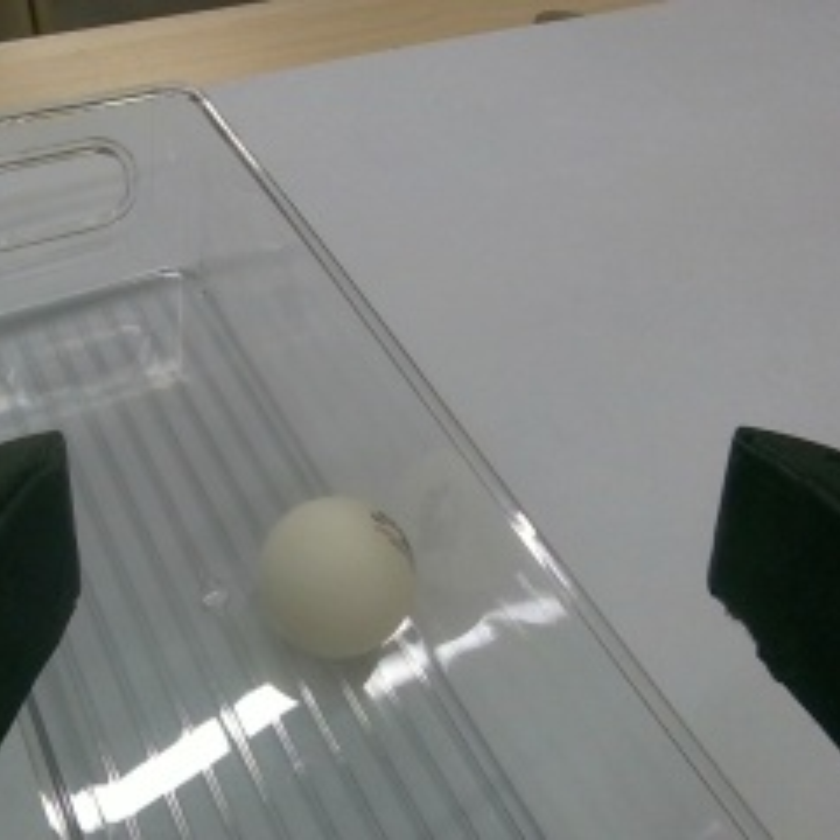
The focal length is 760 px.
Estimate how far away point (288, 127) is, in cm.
34.3
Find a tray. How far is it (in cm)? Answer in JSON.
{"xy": [131, 309], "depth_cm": 26.8}
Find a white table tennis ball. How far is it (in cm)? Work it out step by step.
Pixel: (337, 572)
Edge pixels: (337, 498), (337, 656)
Size in pixels = 656 − 498 = 158 px
Physical size ≈ 3.9 cm
Depth = focal length × physical size / size in pixels = 760 × 3.9 / 158 = 18.8 cm
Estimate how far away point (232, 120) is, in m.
0.34
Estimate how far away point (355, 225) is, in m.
0.31
